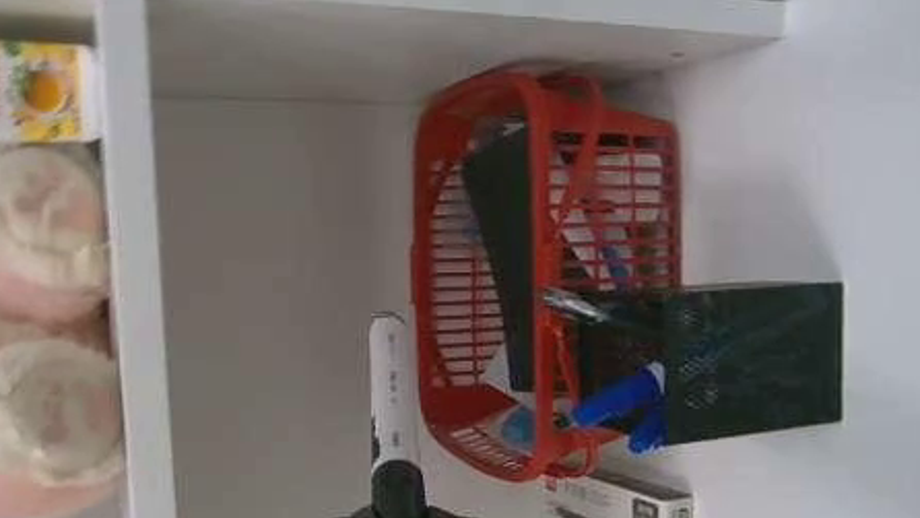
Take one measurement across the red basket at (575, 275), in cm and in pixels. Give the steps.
Physical size ≈ 18.7 cm
Endpoints: (413, 275), (677, 275)
Apparent size = 677 - 413 = 264 px
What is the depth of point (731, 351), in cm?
37.3
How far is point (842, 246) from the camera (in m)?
0.389
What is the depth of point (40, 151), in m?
0.341
